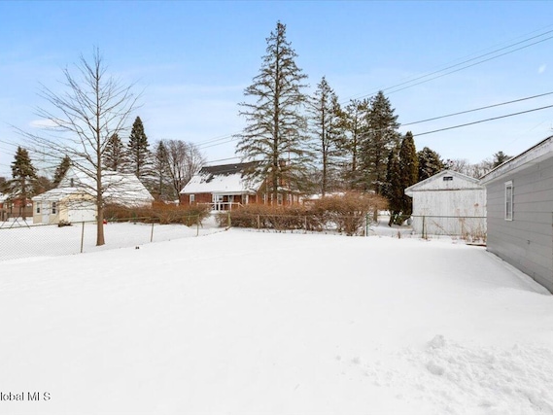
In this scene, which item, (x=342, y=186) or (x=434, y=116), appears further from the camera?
(x=342, y=186)

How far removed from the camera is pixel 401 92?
22131mm

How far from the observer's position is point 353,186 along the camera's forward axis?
28651 millimetres

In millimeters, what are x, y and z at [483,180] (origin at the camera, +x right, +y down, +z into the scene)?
(7115, -943, 10604)

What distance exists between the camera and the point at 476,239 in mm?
15082

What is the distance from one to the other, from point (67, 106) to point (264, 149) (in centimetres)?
1302

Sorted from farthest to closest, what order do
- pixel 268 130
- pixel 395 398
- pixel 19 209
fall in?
pixel 19 209 → pixel 268 130 → pixel 395 398

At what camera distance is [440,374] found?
2.74 meters

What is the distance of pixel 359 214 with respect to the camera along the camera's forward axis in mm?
15914

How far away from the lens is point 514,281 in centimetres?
638

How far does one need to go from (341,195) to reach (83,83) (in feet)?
46.5

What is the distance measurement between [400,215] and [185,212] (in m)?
17.6

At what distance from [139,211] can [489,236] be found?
2347 cm

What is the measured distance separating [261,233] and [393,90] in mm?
14664

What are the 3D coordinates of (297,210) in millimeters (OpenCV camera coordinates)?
(1228, 161, 17479)

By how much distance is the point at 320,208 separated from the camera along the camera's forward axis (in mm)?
16798

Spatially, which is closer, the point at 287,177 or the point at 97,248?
the point at 97,248

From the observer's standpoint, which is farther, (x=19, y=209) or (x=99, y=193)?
(x=19, y=209)

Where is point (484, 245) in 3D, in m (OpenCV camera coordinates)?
(8.86, 1.61, 13.15)

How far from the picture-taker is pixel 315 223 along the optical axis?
17132mm

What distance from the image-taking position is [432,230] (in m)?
19.0

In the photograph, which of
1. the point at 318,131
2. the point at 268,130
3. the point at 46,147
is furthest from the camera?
the point at 318,131

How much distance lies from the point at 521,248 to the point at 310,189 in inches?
650
